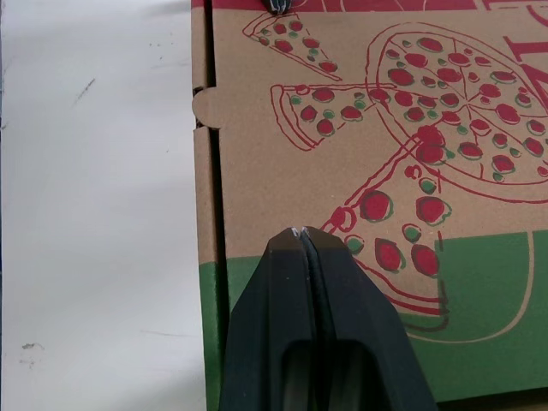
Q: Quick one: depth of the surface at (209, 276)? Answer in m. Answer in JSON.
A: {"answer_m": 0.095}
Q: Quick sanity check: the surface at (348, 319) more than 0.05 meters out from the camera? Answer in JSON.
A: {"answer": true}
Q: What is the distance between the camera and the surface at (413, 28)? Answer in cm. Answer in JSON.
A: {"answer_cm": 15.9}
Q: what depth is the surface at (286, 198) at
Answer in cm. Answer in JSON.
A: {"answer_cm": 11.3}
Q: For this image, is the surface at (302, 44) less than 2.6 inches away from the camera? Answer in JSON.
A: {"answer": false}
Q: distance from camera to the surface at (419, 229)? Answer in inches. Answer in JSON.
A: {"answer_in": 4.4}
